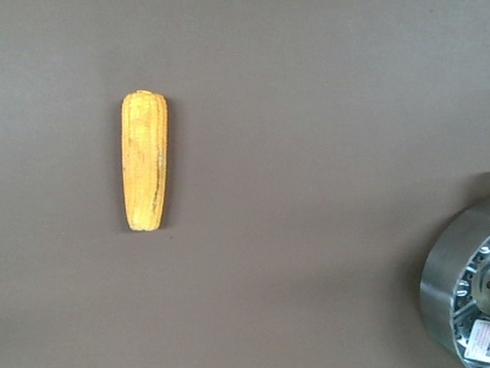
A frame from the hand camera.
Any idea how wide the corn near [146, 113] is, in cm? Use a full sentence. To fit around the corn near [146, 113], the fingers should spread 4.7 cm.
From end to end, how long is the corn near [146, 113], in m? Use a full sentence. At its longest, the corn near [146, 113] measures roughly 0.153 m.
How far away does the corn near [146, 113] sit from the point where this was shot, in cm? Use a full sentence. The corn near [146, 113] is at a depth of 50.4 cm.
